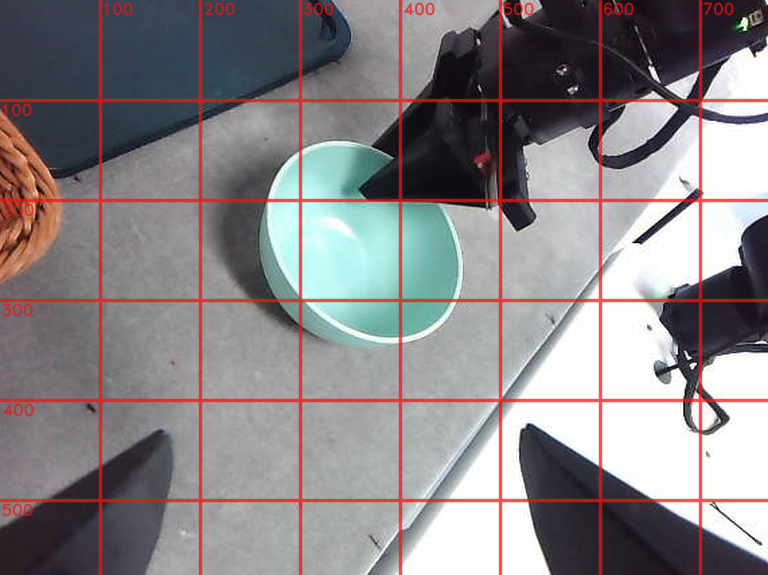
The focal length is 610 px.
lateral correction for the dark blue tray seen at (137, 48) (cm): left: 12.6
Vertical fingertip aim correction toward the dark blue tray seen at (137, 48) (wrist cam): up
